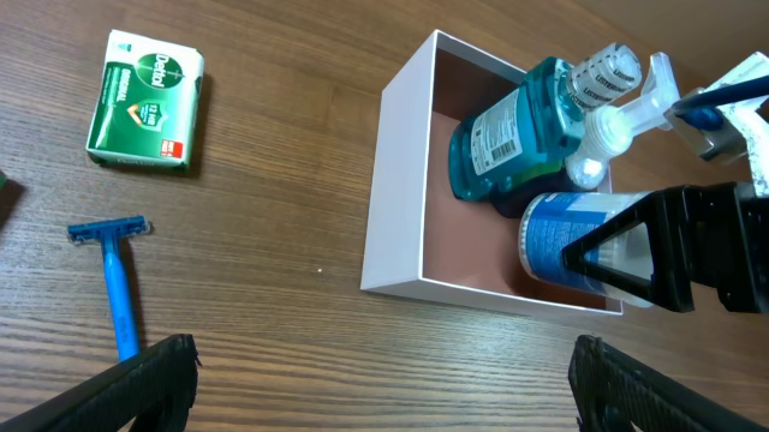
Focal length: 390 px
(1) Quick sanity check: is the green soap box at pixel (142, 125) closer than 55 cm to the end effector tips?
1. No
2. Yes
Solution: 2. Yes
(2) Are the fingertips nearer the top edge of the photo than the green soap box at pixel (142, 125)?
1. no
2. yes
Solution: 1. no
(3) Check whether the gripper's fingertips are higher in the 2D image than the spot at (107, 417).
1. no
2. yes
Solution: 2. yes
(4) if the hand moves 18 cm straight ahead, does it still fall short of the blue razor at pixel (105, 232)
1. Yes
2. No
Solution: 2. No
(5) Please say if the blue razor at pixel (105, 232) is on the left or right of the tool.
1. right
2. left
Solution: 2. left
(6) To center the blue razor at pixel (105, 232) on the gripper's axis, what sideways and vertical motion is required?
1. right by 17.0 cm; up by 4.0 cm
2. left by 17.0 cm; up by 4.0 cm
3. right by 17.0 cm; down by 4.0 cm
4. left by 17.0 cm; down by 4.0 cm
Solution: 4. left by 17.0 cm; down by 4.0 cm
